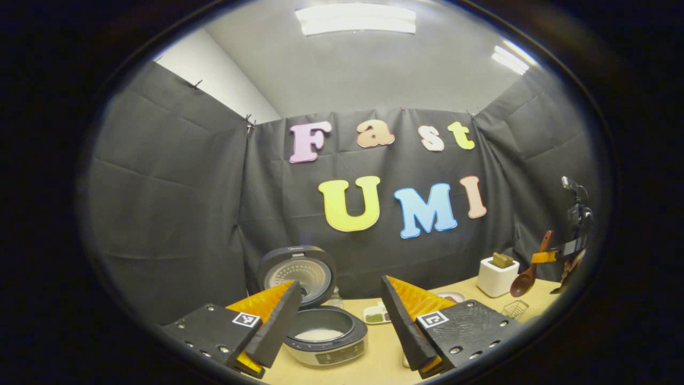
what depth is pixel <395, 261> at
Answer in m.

0.86 metres

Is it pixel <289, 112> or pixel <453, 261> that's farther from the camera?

pixel <289, 112>

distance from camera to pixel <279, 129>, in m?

1.25 metres

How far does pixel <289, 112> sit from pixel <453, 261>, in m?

3.92 metres

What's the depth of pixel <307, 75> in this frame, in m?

2.28 metres

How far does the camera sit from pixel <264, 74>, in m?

2.13 metres

